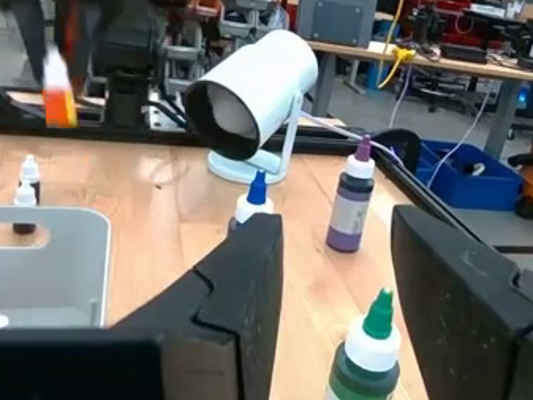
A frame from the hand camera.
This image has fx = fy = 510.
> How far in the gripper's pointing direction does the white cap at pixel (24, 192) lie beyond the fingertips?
12 in.
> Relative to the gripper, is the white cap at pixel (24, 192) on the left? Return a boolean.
True
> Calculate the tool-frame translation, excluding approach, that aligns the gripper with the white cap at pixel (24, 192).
9 in to the left and 6 in down.
